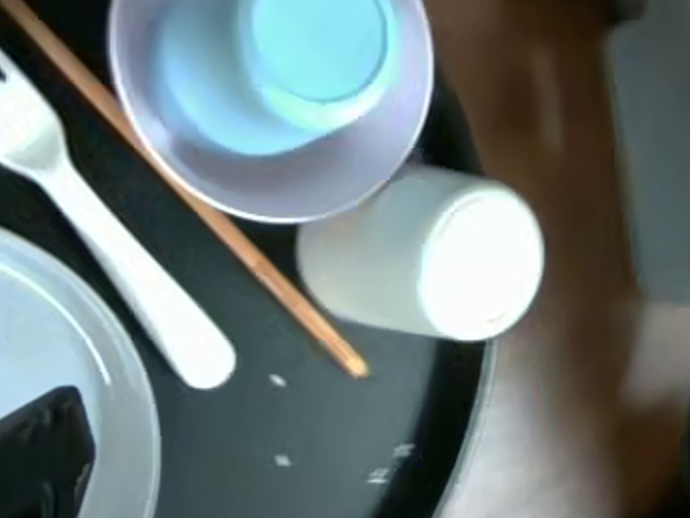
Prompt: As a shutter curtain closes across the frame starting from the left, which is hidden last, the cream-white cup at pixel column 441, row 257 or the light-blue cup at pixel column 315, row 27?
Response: The cream-white cup.

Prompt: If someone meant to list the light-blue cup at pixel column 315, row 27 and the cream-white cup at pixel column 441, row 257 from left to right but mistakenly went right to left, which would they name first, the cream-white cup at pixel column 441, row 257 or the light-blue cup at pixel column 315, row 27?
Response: The cream-white cup.

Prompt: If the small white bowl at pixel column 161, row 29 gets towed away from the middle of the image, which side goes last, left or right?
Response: Right.

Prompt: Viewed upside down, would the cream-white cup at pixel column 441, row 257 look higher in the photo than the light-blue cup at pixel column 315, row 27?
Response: Yes.

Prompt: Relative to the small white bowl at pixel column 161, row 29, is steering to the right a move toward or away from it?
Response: Away from.

